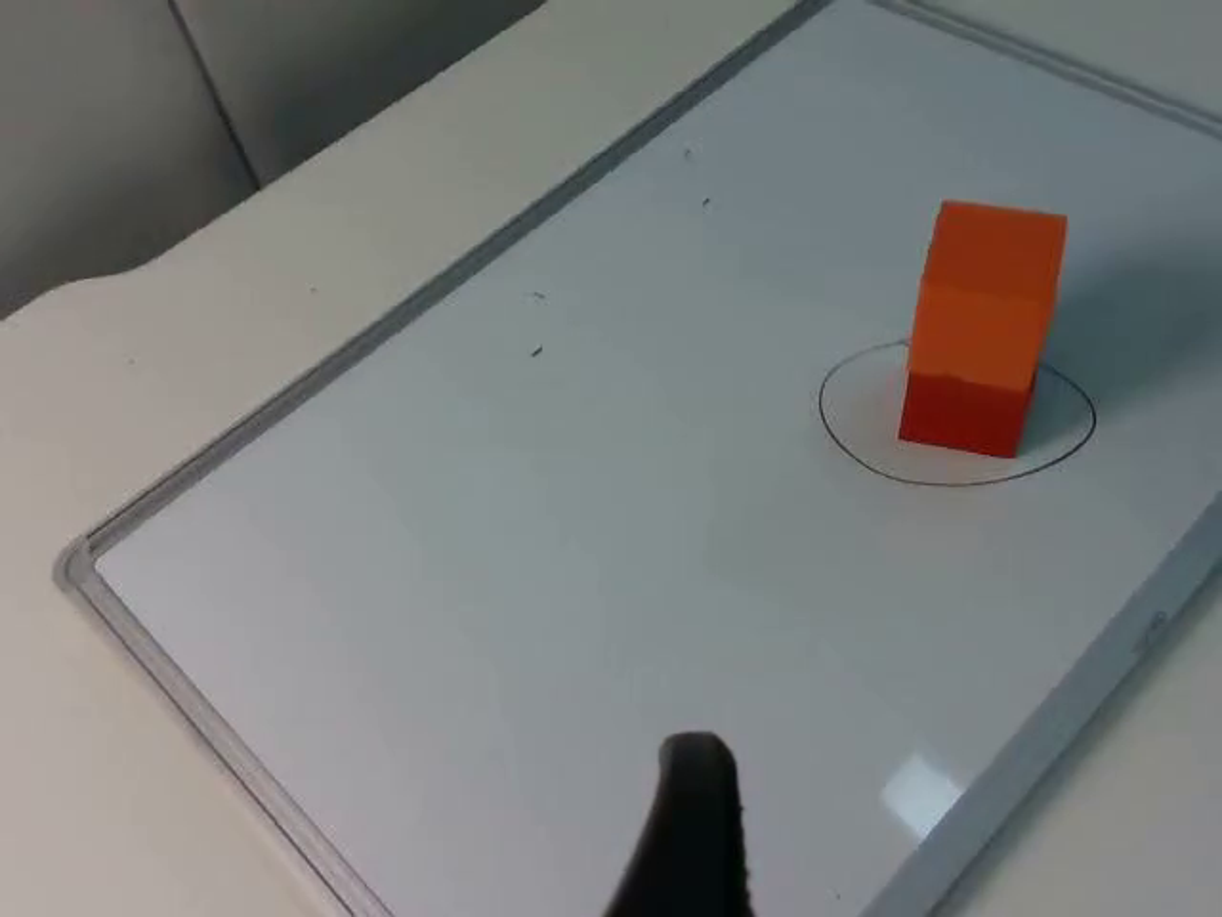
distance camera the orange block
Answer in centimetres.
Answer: 45.5 centimetres
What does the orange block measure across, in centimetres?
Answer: 4.9 centimetres
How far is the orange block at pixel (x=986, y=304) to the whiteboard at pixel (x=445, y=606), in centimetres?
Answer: 25.9 centimetres
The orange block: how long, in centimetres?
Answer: 10.9 centimetres
